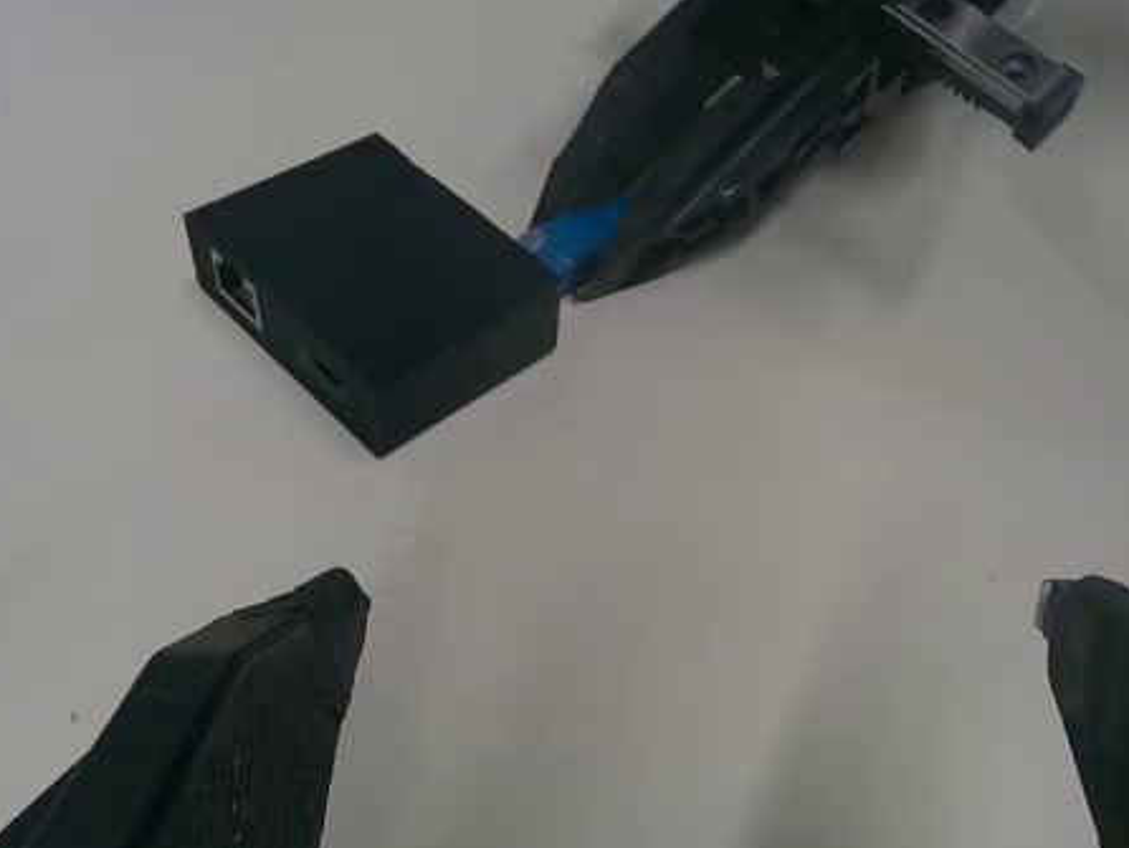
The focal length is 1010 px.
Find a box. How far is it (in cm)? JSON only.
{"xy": [373, 289], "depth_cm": 17.5}
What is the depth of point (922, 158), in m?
0.242
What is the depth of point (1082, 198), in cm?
24.2
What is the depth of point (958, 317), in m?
0.212
